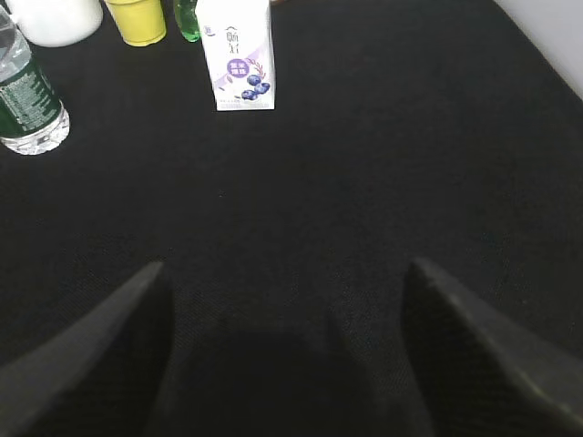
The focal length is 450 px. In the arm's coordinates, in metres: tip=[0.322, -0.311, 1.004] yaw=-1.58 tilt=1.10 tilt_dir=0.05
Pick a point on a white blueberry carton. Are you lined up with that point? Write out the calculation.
White blueberry carton: pixel (237, 55)
Spot straight below the gripper: (319, 428)
Offset right in the image ≈ -0.047 m
Offset up in the image ≈ 0.262 m
Image right, in the arm's axes = (cos(yaw), sin(yaw)) = (cos(-1.58), sin(-1.58)) = (-0.009, -1.000)
Image up, in the arm's axes = (-sin(yaw), cos(yaw)) = (1.000, -0.009)
Move = offset right × image right + offset up × image up = -0.047 × (-0.009, -1.000) + 0.262 × (1.000, -0.009) = (0.262, 0.045) m
New position = tip + move = (0.322, -0.311) + (0.262, 0.045) = (0.584, -0.266) m
Distance to move = √(0.262² + 0.045²) = 0.266 m
Lined up (within 0.02 m)? 0.266 ≥ 0.02, so no
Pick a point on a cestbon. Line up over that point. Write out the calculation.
Cestbon: pixel (25, 108)
Spot straight below the gripper: (319, 428)
Offset right in the image ≈ -0.208 m
Offset up in the image ≈ 0.219 m
Image right, in the arm's axes = (cos(yaw), sin(yaw)) = (cos(-1.58), sin(-1.58)) = (-0.009, -1.000)
Image up, in the arm's axes = (-sin(yaw), cos(yaw)) = (1.000, -0.009)
Move = offset right × image right + offset up × image up = -0.208 × (-0.009, -1.000) + 0.219 × (1.000, -0.009) = (0.221, 0.206) m
New position = tip + move = (0.322, -0.311) + (0.221, 0.206) = (0.543, -0.105) m
Distance to move = √(0.221² + 0.206²) = 0.302 m
Lined up to begin with (within 0.02 m)? 0.302 ≥ 0.02, so no
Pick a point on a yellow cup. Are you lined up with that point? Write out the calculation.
Yellow cup: pixel (137, 19)
Spot straight below the gripper: (319, 428)
Offset right in the image ≈ -0.157 m
Offset up in the image ≈ 0.368 m
Image right, in the arm's axes = (cos(yaw), sin(yaw)) = (cos(-1.58), sin(-1.58)) = (-0.009, -1.000)
Image up, in the arm's axes = (-sin(yaw), cos(yaw)) = (1.000, -0.009)
Move = offset right × image right + offset up × image up = -0.157 × (-0.009, -1.000) + 0.368 × (1.000, -0.009) = (0.369, 0.154) m
New position = tip + move = (0.322, -0.311) + (0.369, 0.154) = (0.691, -0.157) m
Distance to move = √(0.369² + 0.154²) = 0.400 m
Lined up (within 0.02 m)? 0.400 ≥ 0.02, so no
